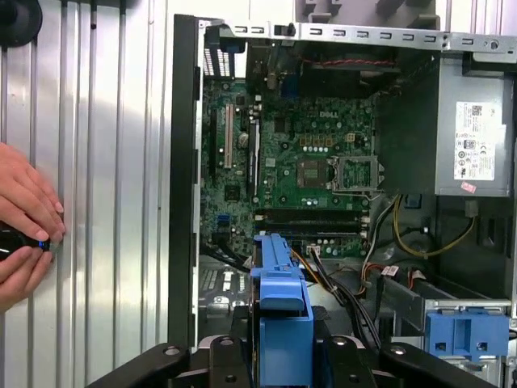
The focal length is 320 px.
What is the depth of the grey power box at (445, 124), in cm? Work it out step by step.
Actual span ~ 13.5 cm
Edge pixels: (443, 194), (447, 58)
Apparent span = sqrt((447 - 443)**2 + (194 - 58)**2) = 136 px
Depth = focal length * actual span / apparent span = 320 * 13.5 / 136 = 31.8 cm
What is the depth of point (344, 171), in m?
0.454
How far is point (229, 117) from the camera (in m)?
0.436
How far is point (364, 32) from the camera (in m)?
0.295
